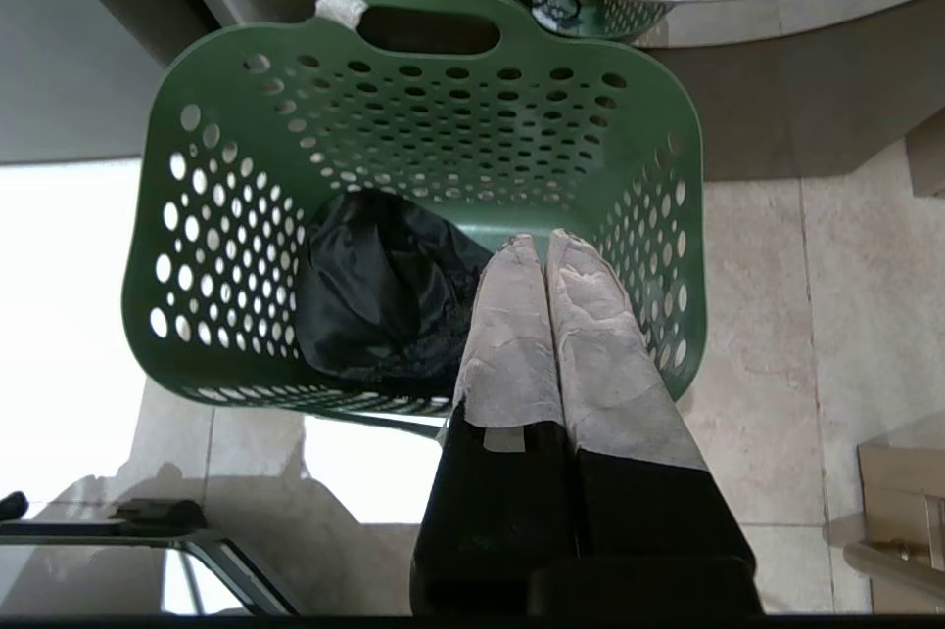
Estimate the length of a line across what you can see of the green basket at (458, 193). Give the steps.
Real size ~ 38.2 cm
Edges: (138, 200), (703, 188)
Size in pixels = sqrt((703 - 138)**2 + (200 - 188)**2) = 565 px
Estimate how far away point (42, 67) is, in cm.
55.9
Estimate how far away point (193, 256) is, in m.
0.478
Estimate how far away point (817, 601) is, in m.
0.655
